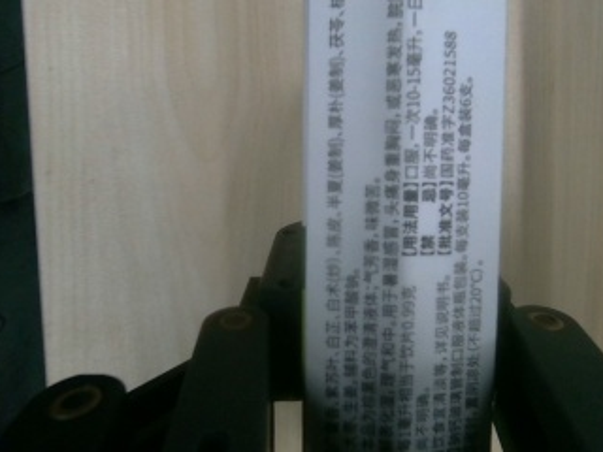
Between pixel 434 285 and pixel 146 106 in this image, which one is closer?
pixel 434 285

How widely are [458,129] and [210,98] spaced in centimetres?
10.9

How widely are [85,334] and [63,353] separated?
0.037ft

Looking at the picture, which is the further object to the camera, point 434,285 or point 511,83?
point 511,83

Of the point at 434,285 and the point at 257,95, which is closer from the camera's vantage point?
the point at 434,285

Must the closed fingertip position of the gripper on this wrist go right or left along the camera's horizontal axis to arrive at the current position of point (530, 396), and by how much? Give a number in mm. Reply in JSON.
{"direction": "right", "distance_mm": 18}

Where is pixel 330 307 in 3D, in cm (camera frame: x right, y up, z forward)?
(0.5, -1.3, 6.5)

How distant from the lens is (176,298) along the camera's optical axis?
0.513 ft

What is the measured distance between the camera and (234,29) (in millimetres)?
146

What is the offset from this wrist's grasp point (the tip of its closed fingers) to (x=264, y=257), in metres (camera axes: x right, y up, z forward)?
(-0.029, -0.005, 0.042)

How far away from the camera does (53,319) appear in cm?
15.7

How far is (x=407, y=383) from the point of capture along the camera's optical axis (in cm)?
6.5

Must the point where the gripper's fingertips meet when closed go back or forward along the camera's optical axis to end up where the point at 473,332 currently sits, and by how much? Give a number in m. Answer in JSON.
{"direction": "back", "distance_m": 0.047}

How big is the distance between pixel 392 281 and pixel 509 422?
3.2cm

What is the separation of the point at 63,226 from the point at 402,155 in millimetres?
139

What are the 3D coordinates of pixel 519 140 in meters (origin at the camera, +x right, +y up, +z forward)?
(0.081, 0.032, 0.148)

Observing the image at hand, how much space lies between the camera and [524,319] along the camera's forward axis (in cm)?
7.0

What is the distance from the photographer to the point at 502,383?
0.070 m

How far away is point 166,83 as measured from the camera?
148 mm

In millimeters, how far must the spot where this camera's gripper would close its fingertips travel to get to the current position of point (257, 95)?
72

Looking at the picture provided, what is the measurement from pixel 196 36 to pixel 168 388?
0.122 meters

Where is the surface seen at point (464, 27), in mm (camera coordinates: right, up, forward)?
(24, 29, 58)

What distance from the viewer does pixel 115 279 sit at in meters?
0.156

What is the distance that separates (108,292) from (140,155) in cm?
5.2

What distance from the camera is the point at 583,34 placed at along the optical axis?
0.143m
